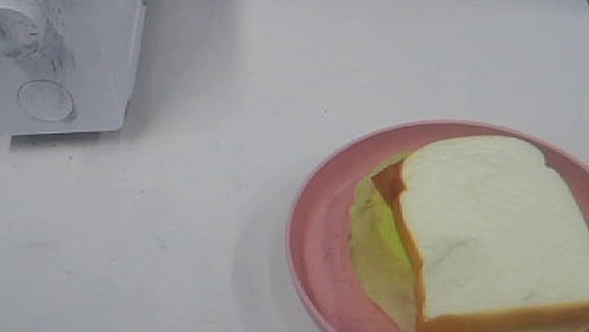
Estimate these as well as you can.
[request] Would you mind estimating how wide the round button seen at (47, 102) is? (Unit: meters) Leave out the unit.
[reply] 0.036
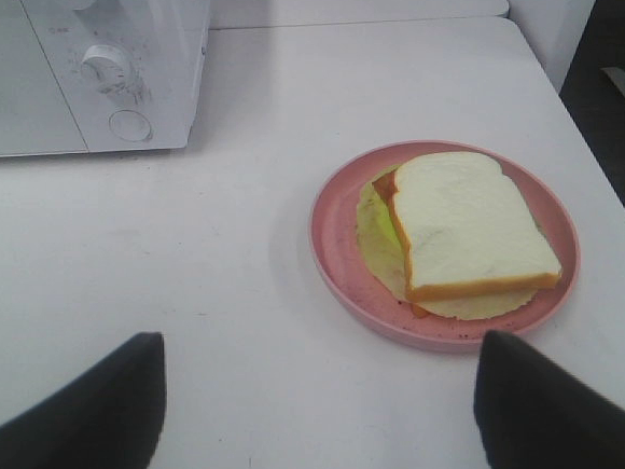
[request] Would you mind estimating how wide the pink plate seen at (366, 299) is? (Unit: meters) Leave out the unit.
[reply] 0.207
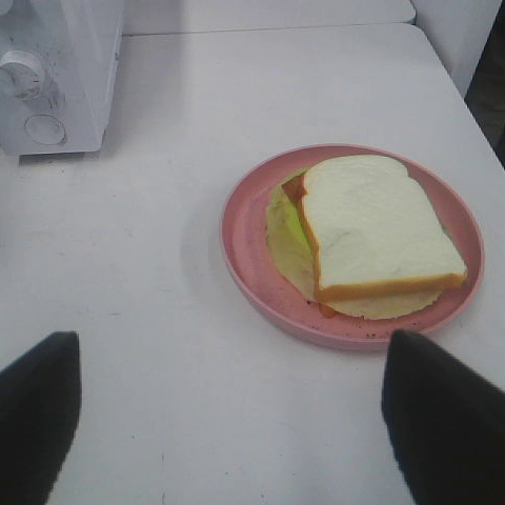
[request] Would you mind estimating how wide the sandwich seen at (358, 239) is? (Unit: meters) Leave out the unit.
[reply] 0.129
